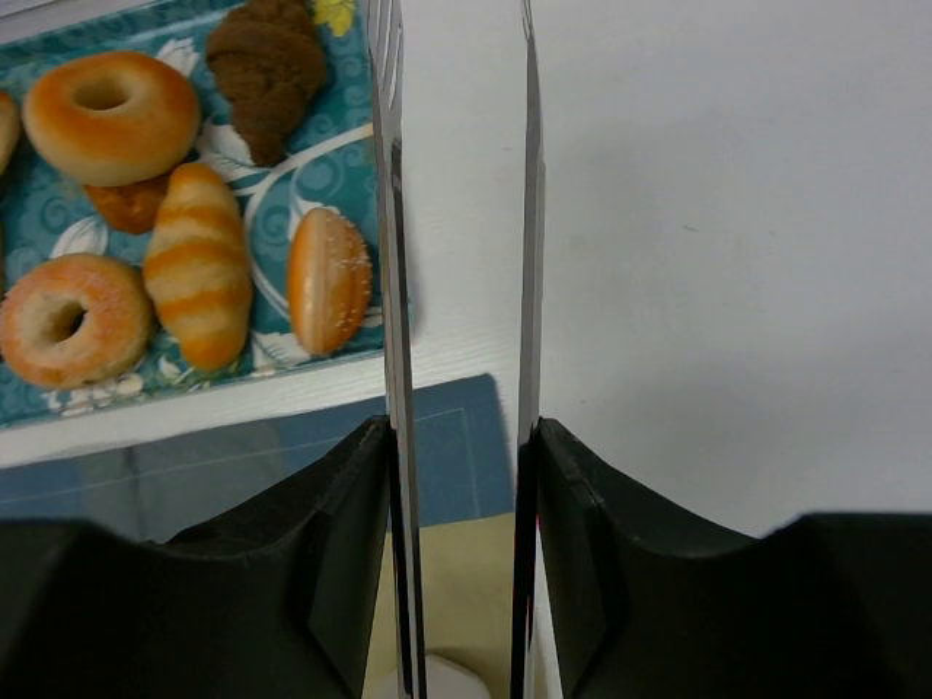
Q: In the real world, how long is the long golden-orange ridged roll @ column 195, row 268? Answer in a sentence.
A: In the real world, the longest dimension of the long golden-orange ridged roll @ column 195, row 268 is about 5.1 in.
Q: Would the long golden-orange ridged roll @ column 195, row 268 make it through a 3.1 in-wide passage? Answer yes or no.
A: Yes
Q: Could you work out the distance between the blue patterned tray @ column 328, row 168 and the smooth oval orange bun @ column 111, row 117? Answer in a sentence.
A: The direct distance between the blue patterned tray @ column 328, row 168 and the smooth oval orange bun @ column 111, row 117 works out to 4.9 in.
